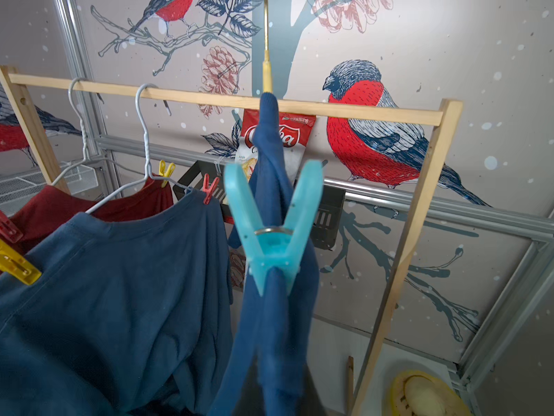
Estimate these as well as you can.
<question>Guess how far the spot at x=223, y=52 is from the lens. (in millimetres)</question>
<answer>That's 566 millimetres.</answer>
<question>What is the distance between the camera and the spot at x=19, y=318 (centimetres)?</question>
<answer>Looks like 21 centimetres.</answer>
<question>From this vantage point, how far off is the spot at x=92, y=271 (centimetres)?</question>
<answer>Roughly 27 centimetres from the viewpoint.</answer>
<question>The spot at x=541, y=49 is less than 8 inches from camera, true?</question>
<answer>No.</answer>
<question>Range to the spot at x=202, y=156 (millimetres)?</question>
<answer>About 649 millimetres from the camera.</answer>
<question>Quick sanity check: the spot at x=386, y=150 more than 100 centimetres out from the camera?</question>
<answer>No.</answer>
